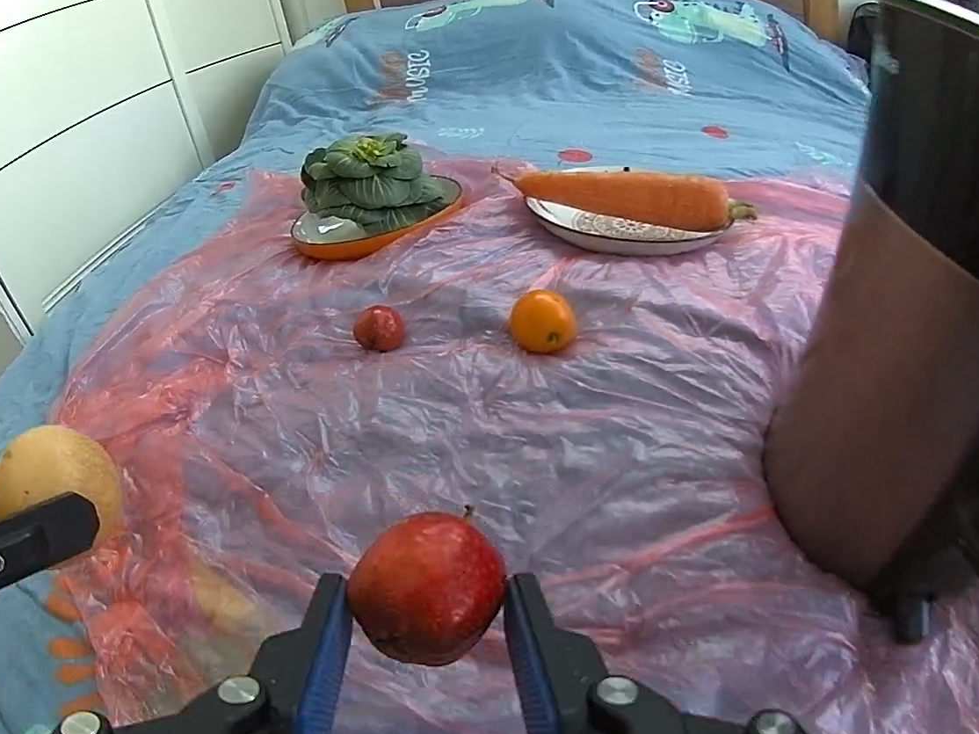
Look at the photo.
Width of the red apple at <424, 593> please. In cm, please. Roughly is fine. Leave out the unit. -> 3
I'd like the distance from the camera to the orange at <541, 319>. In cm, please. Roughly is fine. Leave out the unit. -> 31
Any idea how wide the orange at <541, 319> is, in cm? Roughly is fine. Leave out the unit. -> 4
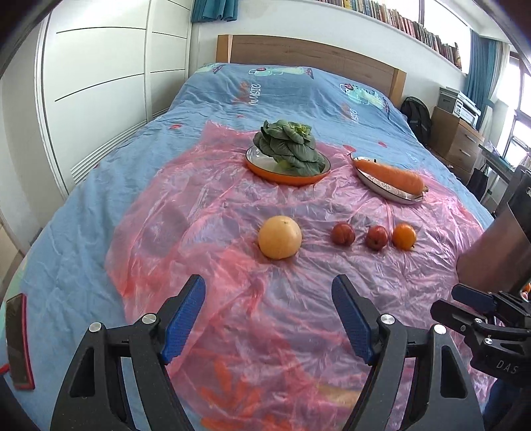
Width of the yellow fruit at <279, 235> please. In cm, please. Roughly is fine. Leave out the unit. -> 5
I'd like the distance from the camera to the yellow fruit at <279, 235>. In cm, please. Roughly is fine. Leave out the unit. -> 22
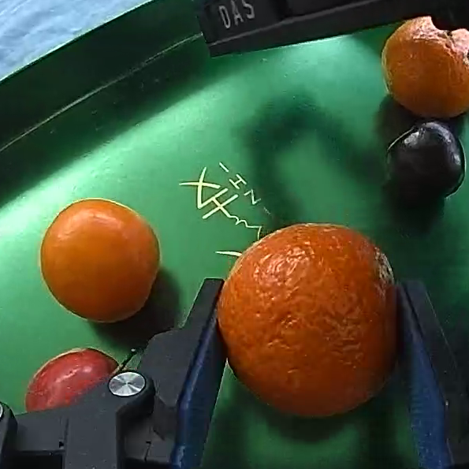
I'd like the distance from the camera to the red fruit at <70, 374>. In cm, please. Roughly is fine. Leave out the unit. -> 11
